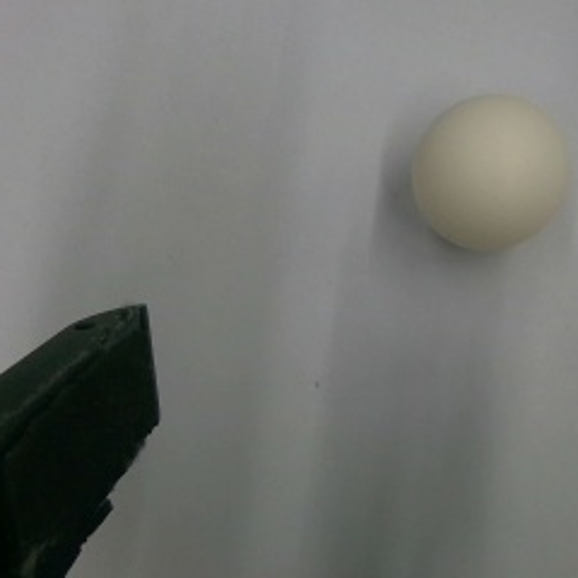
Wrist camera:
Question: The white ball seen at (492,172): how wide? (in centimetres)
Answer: My estimate is 3.9 cm.

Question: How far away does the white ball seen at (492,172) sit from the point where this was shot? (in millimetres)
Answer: Estimated at 126 mm.

